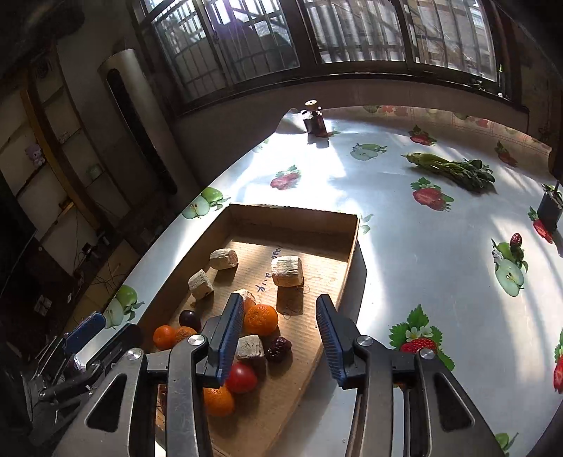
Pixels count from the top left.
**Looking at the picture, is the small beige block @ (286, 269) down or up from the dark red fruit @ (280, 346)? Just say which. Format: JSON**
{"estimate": "up"}

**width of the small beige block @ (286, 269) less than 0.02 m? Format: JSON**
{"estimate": false}

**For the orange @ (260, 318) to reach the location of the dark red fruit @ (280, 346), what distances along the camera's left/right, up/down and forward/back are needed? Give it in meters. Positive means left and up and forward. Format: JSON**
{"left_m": -0.018, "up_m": -0.023, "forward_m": -0.015}

